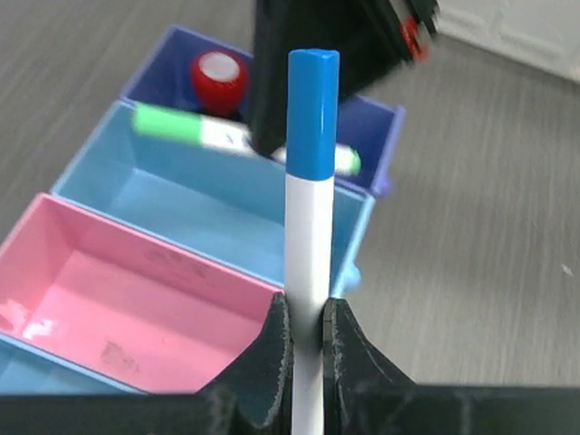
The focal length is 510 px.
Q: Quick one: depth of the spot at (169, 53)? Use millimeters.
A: About 360 mm.
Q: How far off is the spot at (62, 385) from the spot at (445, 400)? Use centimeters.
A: Looks like 31.5 cm.
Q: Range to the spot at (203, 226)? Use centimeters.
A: I'd estimate 36.0 cm.
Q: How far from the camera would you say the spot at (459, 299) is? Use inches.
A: The camera is 14.3 in from the spot at (459, 299).
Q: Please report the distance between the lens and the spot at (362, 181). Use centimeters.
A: It's 39.0 cm away.
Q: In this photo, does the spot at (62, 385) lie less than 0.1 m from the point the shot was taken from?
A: No
